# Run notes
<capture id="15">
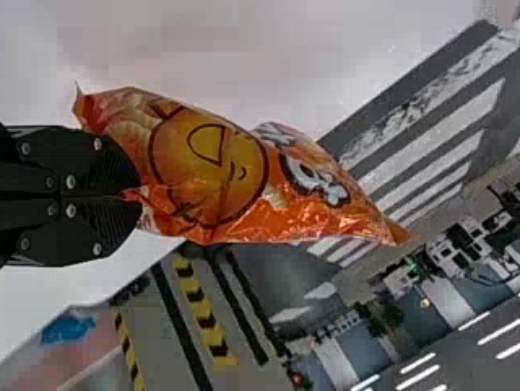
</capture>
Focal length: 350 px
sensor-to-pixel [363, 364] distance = 13.13 m
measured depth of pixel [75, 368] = 3.39 m
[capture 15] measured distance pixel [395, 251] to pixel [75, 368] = 5.78 m
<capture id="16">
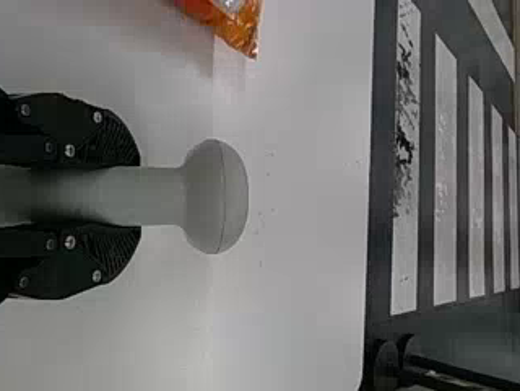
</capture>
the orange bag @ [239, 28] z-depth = 0.30 m
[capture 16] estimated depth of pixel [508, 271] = 4.61 m
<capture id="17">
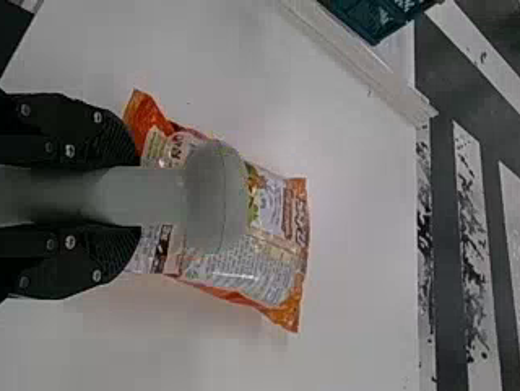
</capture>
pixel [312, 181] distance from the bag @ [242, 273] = 0.21 m
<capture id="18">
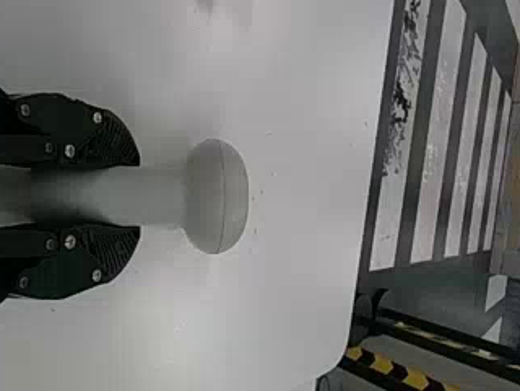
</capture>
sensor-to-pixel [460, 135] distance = 3.53 m
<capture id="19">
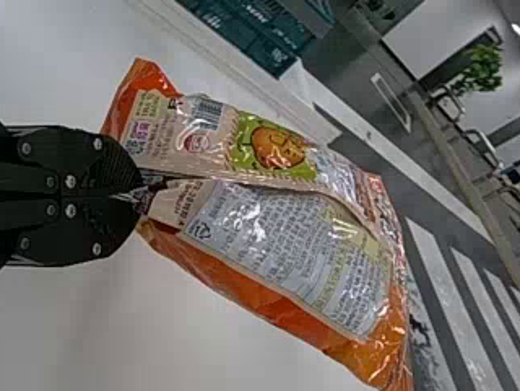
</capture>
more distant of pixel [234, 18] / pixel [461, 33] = pixel [461, 33]
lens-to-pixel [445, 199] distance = 5.02 m
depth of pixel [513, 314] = 4.23 m
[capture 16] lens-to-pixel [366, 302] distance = 2.02 m
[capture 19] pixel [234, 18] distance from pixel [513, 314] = 5.03 m
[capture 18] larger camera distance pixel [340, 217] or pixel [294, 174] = pixel [340, 217]
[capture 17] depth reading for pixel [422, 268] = 1.96 m
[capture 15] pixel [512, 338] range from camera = 7.71 m
